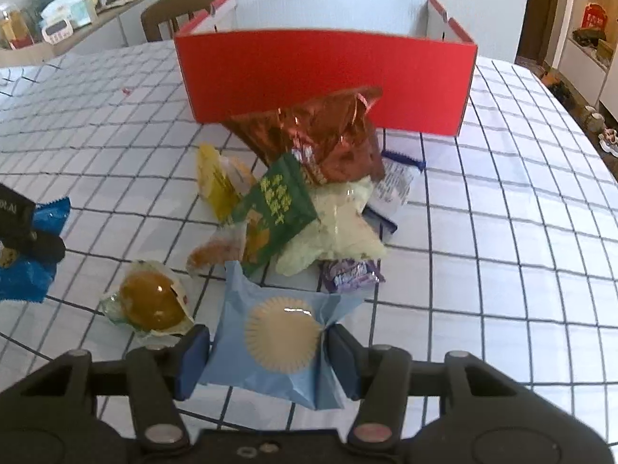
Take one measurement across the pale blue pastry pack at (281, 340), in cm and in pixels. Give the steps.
Real size ≈ 4.5 cm
Endpoints: (269, 395), (294, 290)
Size in the image = √((294 − 269)² + (395 − 290)²) = 108 px
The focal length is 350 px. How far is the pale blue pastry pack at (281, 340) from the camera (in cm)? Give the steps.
Depth = focal length × real size ÷ size in the image = 350 × 4.5 ÷ 108 = 14.6 cm
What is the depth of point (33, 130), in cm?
44.3
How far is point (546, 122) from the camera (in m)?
0.338
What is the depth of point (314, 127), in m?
0.215
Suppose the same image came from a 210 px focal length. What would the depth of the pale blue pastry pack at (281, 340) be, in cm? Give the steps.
Depth = focal length × real size ÷ size in the image = 210 × 4.5 ÷ 108 = 8.8 cm
